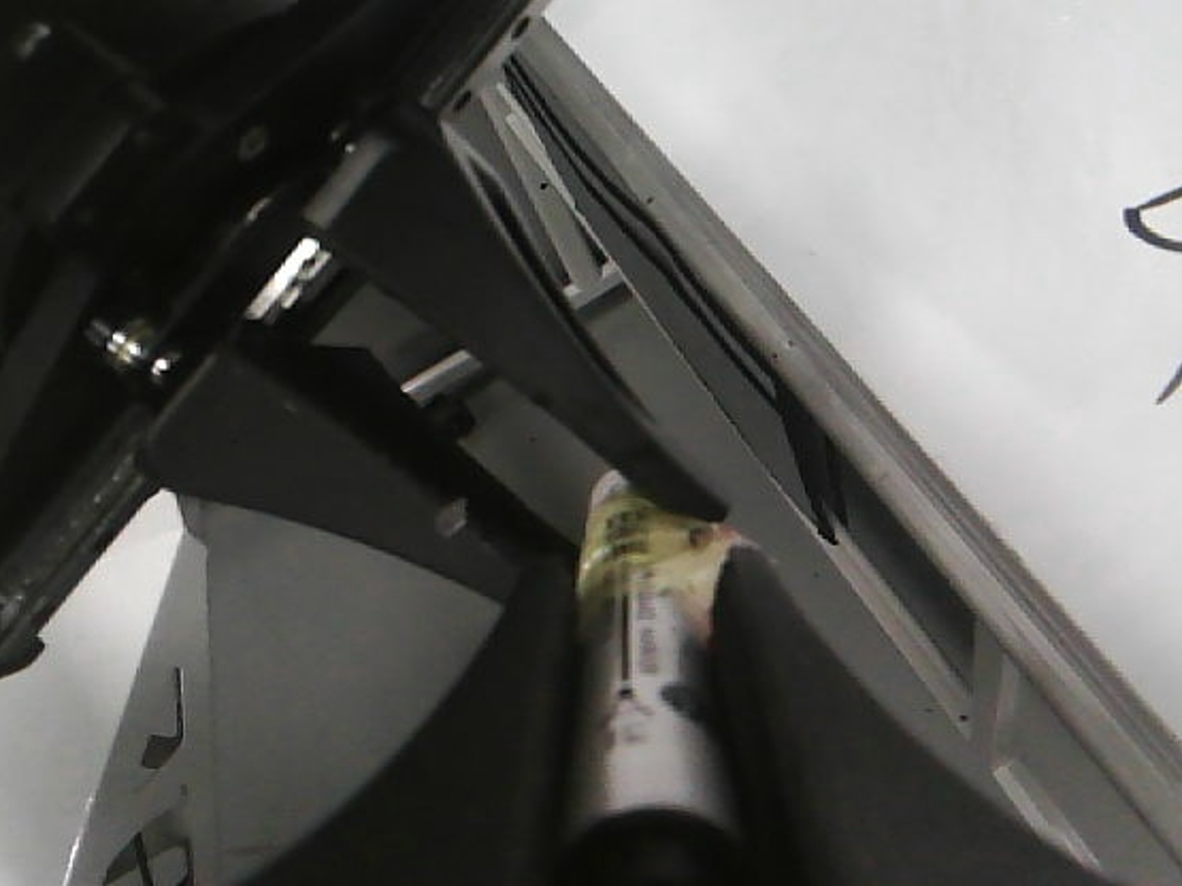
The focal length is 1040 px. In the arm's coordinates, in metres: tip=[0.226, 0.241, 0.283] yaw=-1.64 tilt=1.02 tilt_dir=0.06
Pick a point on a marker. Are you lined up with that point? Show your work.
Marker: at (650, 674)
Where the gripper would land if lowered straight down: (653, 636)
Gap right in the picture: about 0.004 m
Gap up in the picture: about -0.012 m
Picture right, in the arm's axes = (cos(yaw), sin(yaw)) = (cos(-1.64), sin(-1.64)) = (-0.069, -0.998)
Picture up, in the arm's axes = (-sin(yaw), cos(yaw)) = (0.998, -0.069)
Move = gap right * picture right + gap up * picture up = 0.004 * (-0.069, -0.998) + (-0.012) * (0.998, -0.069) = (-0.012, -0.003) m
New position = tip + move = (0.226, 0.241) + (-0.012, -0.003) = (0.214, 0.238) m
Length of the move = sqrt((-0.012)^2 + (-0.003)^2) = 0.012 m
Lined up (within 0.02 m)? 0.012 < 0.02, so yes
